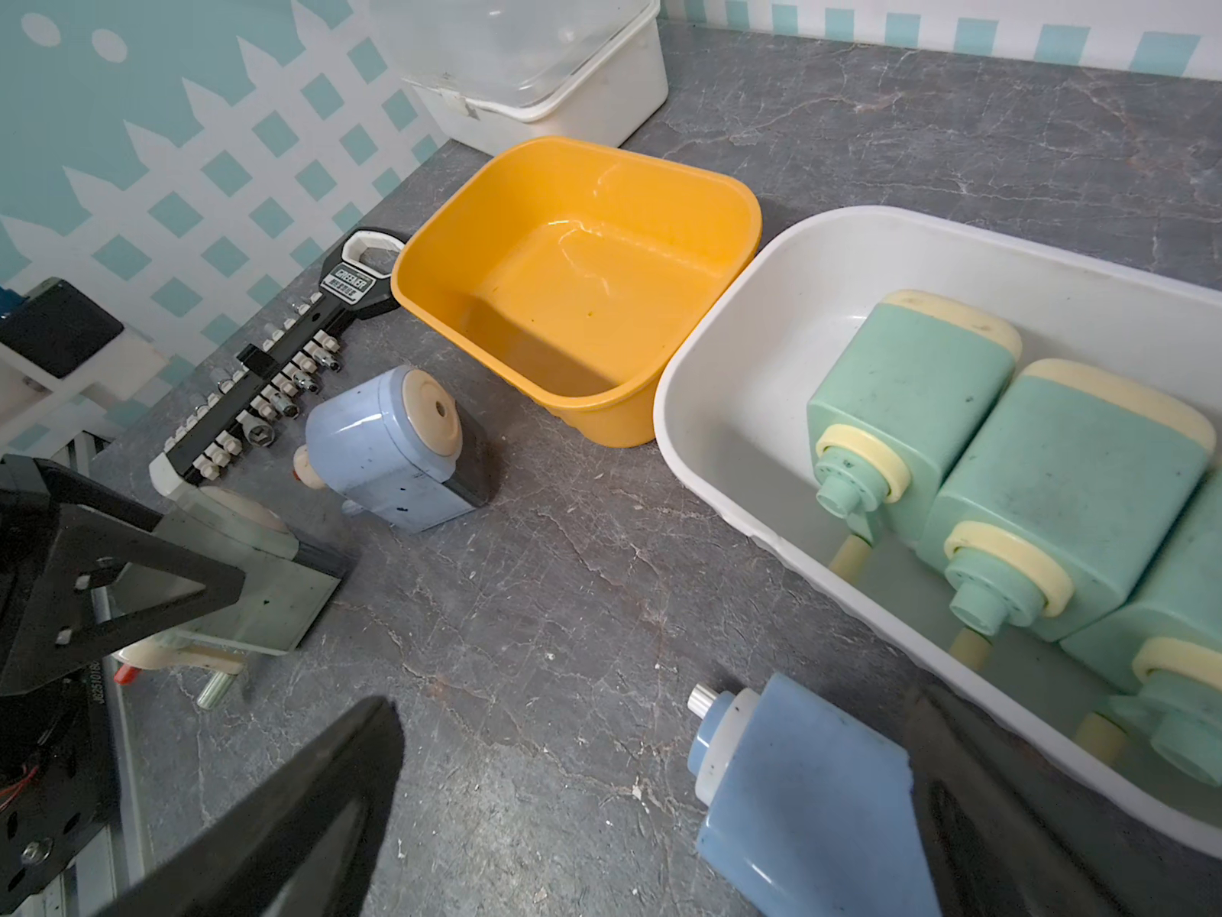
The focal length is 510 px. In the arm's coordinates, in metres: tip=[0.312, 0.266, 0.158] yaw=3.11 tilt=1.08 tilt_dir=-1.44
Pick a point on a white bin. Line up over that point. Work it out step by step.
White bin: at (716, 445)
Where the gripper would land: (719, 766)
Error right in the image ≈ -0.004 m
Error up in the image ≈ 0.151 m
Image right, in the arm's axes = (cos(yaw), sin(yaw)) = (cos(3.11), sin(3.11)) = (-1.000, 0.032)
Image up, in the arm's axes = (-sin(yaw), cos(yaw)) = (-0.032, -1.000)
Move = error right × image right + error up × image up = -0.004 × (-1.000, 0.032) + 0.151 × (-0.032, -1.000) = (-0.001, -0.151) m
New position = tip + move = (0.312, 0.266) + (-0.001, -0.151) = (0.311, 0.115) m
Distance to move = √((-0.001)² + (-0.151)²) = 0.151 m
Already lined up (within 0.02 m)? 0.151 ≥ 0.02, so no
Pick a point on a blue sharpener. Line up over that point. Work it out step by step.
Blue sharpener: at (804, 800)
Where the gripper would land: (719, 766)
Error right in the image ≈ 0.023 m
Error up in the image ≈ -0.007 m
Image right, in the arm's axes = (cos(yaw), sin(yaw)) = (cos(3.11), sin(3.11)) = (-1.000, 0.032)
Image up, in the arm's axes = (-sin(yaw), cos(yaw)) = (-0.032, -1.000)
Move = error right × image right + error up × image up = 0.023 × (-1.000, 0.032) + (-0.007) × (-0.032, -1.000) = (-0.023, 0.008) m
New position = tip + move = (0.312, 0.266) + (-0.023, 0.008) = (0.289, 0.274) m
Distance to move = √((-0.023)² + 0.008²) = 0.024 m
Already lined up (within 0.02 m)? 0.024 ≥ 0.02, so no
